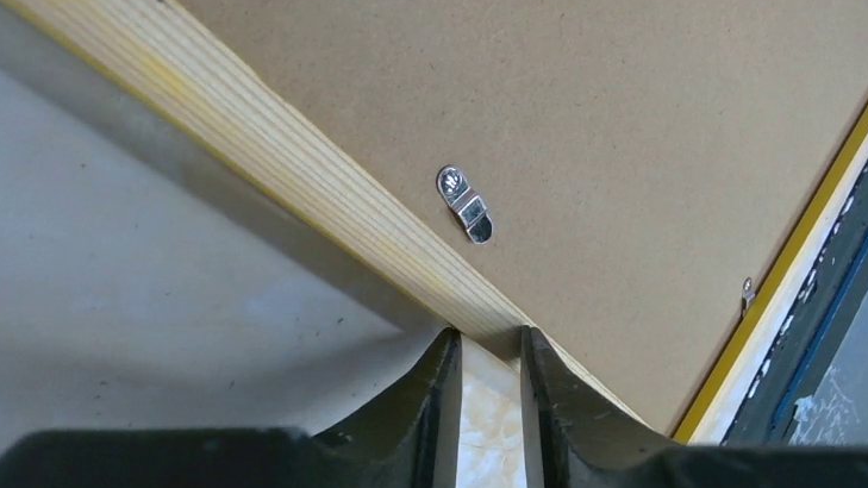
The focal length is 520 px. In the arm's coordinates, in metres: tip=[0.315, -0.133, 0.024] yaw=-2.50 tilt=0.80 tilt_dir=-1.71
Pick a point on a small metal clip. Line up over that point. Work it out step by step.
Small metal clip: pixel (462, 200)
Where the gripper would land: (490, 341)
Error right in the picture ≈ -0.001 m
Error up in the picture ≈ 0.040 m
Picture right, in the arm's axes = (cos(yaw), sin(yaw)) = (cos(-2.50), sin(-2.50)) = (-0.801, -0.598)
Picture up, in the arm's axes = (-sin(yaw), cos(yaw)) = (0.598, -0.801)
Move = error right × picture right + error up × picture up = -0.001 × (-0.801, -0.598) + 0.040 × (0.598, -0.801) = (0.025, -0.031) m
New position = tip + move = (0.315, -0.133) + (0.025, -0.031) = (0.340, -0.164) m
Distance to move = √(0.025² + (-0.031)²) = 0.040 m
Lined up before the move (within 0.02 m)? 0.040 ≥ 0.02, so no
